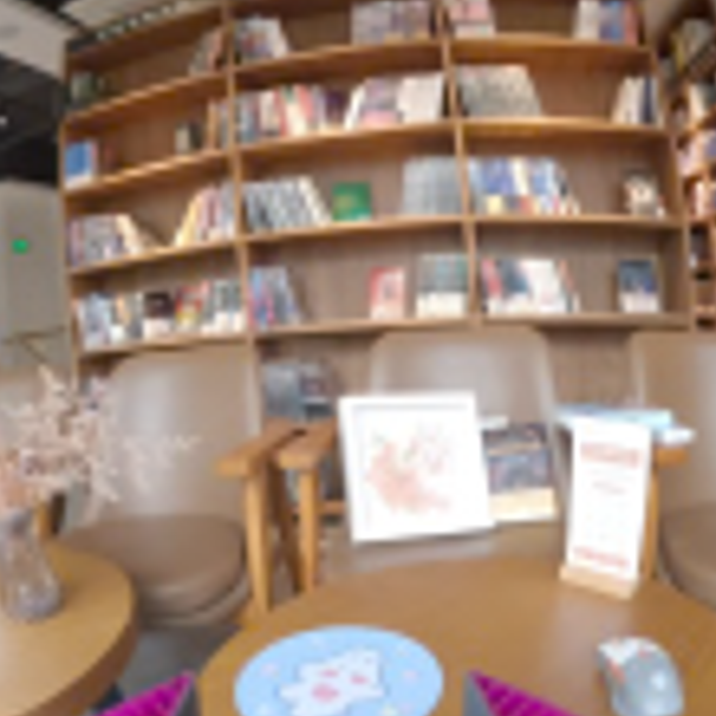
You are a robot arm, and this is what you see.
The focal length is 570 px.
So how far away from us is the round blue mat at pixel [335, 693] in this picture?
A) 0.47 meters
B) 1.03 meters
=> A
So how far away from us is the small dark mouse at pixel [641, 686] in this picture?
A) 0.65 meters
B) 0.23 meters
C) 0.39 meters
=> C
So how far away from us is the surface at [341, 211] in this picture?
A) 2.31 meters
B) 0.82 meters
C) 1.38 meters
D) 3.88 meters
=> A
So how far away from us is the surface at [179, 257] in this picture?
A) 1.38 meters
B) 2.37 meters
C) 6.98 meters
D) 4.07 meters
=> B
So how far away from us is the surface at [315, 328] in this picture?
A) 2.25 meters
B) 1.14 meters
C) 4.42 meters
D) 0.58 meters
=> A
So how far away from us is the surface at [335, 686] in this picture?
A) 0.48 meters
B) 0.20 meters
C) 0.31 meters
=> A
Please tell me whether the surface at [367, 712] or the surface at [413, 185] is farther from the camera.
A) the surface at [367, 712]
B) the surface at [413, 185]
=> B
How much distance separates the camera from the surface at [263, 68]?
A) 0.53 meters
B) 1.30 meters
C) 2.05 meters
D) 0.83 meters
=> C
